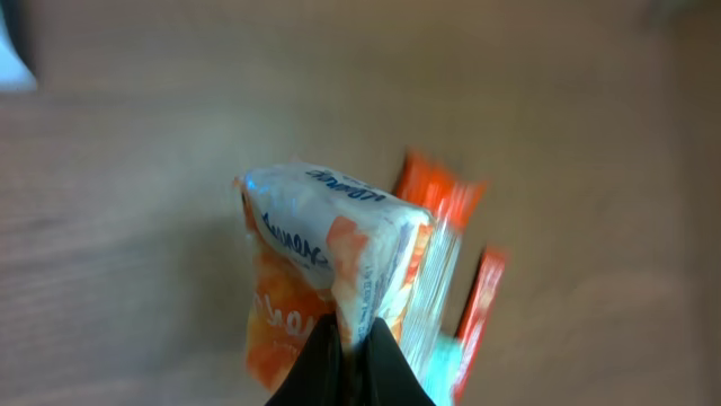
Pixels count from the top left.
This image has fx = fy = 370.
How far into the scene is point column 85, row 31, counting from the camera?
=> Roughly 10.7 inches from the viewpoint.
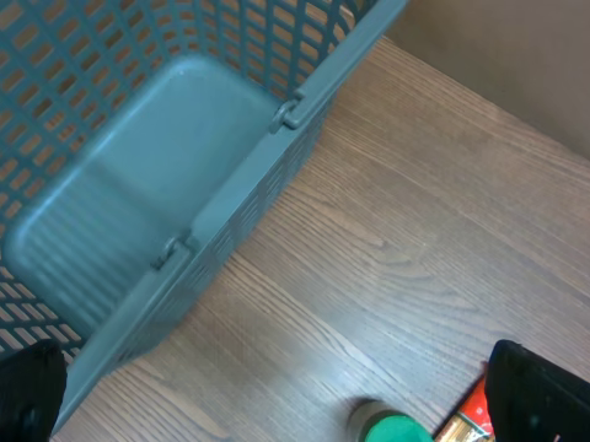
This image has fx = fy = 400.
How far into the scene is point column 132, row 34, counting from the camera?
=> Roughly 16.9 inches from the viewpoint.
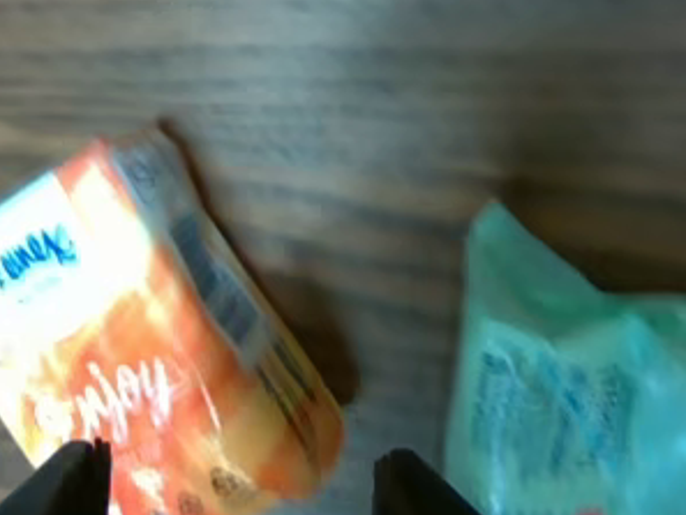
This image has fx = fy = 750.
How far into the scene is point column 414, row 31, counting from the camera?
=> Roughly 5.3 inches from the viewpoint.
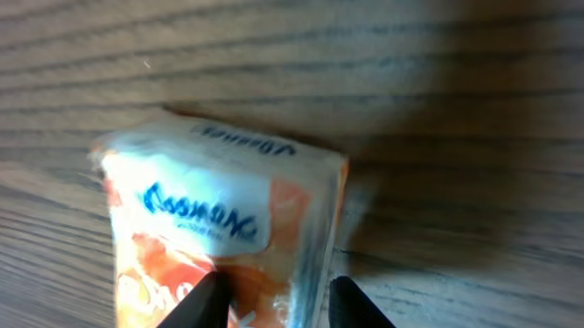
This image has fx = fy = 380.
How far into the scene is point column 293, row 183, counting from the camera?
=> Roughly 3.2 inches from the viewpoint.
